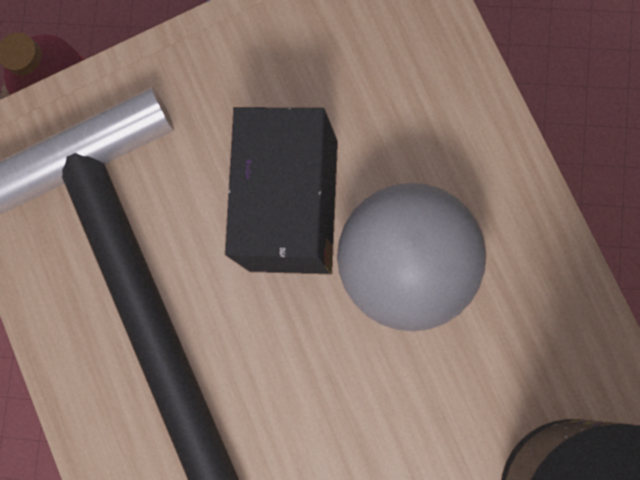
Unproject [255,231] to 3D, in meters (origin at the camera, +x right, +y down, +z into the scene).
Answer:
(-0.031, -0.004, 0.496)

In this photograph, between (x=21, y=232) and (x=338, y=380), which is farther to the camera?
(x=21, y=232)

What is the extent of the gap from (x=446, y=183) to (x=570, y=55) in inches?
15.57

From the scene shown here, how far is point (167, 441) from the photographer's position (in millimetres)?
552

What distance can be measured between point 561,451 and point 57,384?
1.009 ft

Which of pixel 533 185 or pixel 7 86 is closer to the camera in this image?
pixel 533 185

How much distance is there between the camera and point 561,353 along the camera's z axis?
1.753ft

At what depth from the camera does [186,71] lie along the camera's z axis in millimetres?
585

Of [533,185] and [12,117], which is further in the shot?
[12,117]

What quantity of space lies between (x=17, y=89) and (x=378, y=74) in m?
0.366

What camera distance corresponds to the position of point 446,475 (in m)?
0.532

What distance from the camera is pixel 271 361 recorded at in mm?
552

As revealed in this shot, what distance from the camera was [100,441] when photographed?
55.6 centimetres

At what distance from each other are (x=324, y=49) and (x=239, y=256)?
145 millimetres

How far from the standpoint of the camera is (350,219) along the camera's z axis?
0.506 meters

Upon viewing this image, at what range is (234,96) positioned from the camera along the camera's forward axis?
57.9 cm

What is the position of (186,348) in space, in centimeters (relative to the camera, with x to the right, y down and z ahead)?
(-7.3, 5.9, 55.9)
